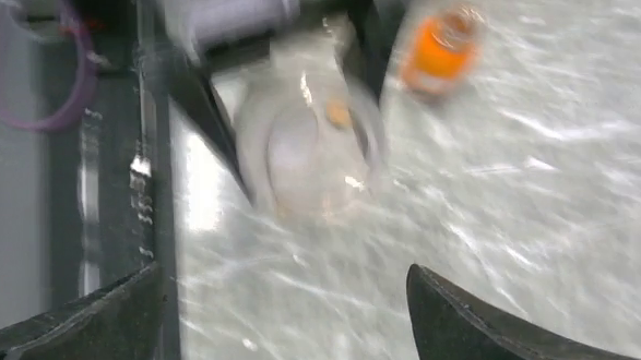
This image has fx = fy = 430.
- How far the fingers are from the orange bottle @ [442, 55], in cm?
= 35
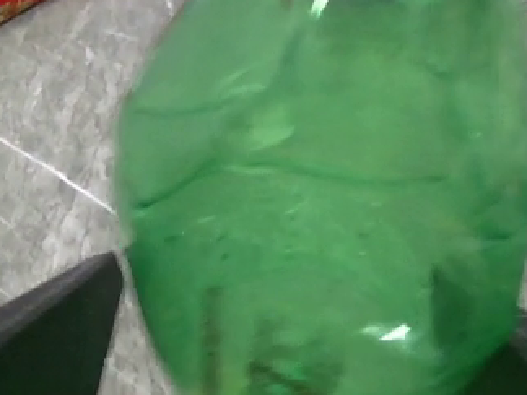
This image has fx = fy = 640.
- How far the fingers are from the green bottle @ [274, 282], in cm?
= 7
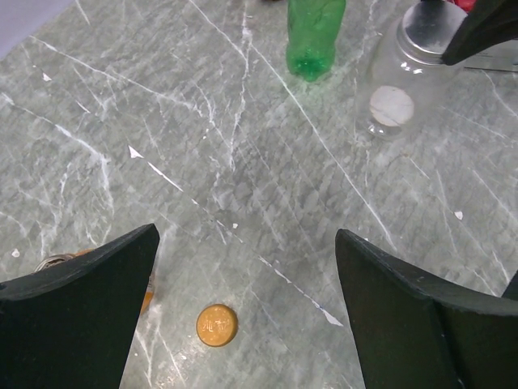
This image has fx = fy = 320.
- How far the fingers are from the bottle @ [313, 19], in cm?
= 27
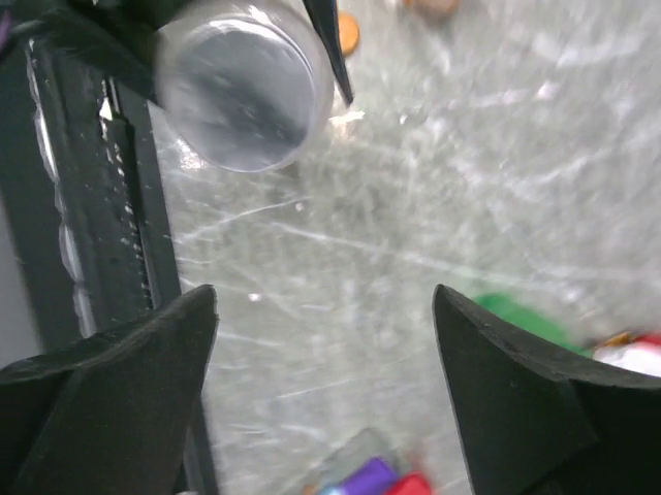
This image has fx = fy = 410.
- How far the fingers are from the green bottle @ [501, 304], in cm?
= 34
